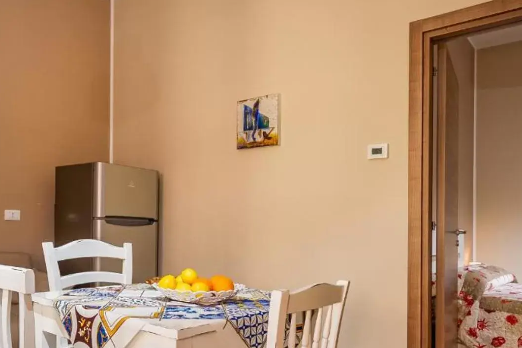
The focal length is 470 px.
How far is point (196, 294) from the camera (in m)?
1.548
